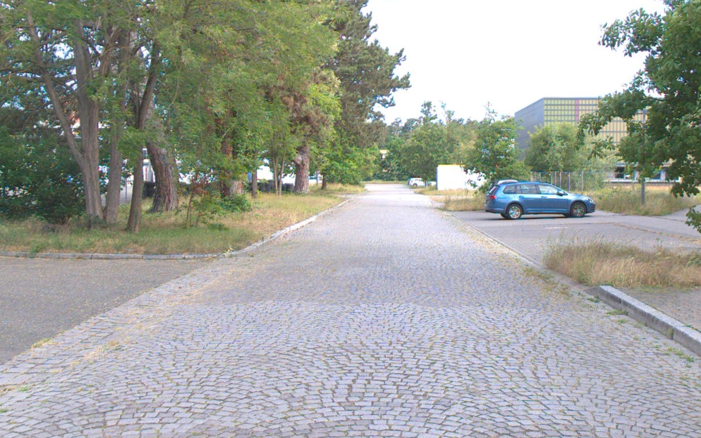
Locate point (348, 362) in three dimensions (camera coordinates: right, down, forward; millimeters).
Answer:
(-19, 1181, 7261)

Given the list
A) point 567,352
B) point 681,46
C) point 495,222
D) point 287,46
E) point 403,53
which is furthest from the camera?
point 403,53

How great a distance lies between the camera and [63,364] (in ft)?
25.0

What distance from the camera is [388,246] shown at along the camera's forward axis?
19423mm

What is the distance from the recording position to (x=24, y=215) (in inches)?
805

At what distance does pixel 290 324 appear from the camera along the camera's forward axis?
354 inches

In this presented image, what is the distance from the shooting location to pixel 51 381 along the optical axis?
6.94m

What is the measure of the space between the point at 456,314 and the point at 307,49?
34.4 ft

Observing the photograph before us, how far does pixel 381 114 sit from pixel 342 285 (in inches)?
1855

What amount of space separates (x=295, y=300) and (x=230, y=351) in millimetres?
3168

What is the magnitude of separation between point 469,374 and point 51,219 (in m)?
15.7

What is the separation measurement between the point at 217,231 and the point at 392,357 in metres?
13.6

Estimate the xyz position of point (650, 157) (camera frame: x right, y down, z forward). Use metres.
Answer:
(5.00, -0.97, 13.75)

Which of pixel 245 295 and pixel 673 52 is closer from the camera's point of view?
pixel 245 295

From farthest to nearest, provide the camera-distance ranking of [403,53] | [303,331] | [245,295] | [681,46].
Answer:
[403,53], [681,46], [245,295], [303,331]

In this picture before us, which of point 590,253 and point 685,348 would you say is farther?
point 590,253

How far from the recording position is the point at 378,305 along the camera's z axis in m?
10.3

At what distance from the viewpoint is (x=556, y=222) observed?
30840 mm

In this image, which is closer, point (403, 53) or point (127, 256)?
point (127, 256)

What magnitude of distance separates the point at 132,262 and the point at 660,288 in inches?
392

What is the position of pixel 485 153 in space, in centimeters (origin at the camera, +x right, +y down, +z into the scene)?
(744, -341, 4548)

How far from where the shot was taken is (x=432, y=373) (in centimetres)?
673

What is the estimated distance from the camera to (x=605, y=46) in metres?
14.4
